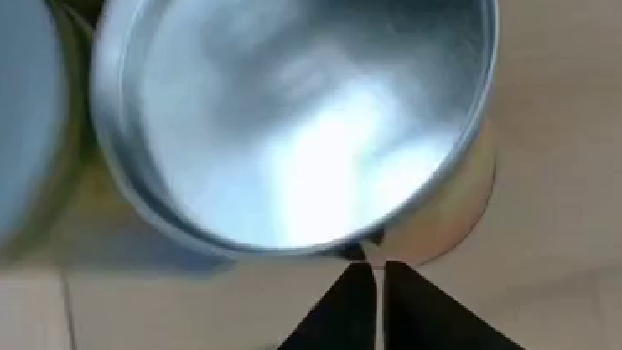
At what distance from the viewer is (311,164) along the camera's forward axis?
9.3 centimetres

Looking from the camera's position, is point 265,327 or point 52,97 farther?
point 265,327

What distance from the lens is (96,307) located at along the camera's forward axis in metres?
0.20

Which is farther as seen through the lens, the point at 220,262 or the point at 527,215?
the point at 220,262

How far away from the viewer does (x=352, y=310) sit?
0.08 metres

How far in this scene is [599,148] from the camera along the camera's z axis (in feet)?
0.52

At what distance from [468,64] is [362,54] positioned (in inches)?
0.70

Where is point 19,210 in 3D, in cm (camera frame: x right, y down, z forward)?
(-5.6, 0.7, 10.5)

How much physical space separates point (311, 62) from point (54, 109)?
0.05 meters

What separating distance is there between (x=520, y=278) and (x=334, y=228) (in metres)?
0.09

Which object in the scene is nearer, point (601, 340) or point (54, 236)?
point (54, 236)

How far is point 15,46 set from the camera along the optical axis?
4.44 inches

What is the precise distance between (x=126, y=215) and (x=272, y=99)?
1.87 inches

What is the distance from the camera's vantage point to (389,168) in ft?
0.29

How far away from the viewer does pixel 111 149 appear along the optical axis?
0.327 ft

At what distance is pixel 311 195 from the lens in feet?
0.30

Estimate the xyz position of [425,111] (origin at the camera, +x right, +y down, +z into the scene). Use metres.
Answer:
(0.019, -0.010, 0.090)

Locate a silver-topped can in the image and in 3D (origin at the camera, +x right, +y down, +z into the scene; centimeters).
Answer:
[292,72], at (-0.3, -1.8, 9.6)
